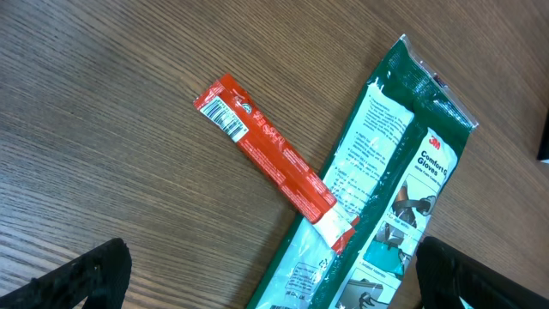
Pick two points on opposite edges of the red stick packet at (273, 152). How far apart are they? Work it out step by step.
Actual size ≈ 16.1 cm
Edges: (209, 87), (352, 234)
Size in pixels = √((352 - 209)² + (234 - 87)²) = 205 px
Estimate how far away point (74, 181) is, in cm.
16.9
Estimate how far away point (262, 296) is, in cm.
21.1
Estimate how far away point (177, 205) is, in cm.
19.2
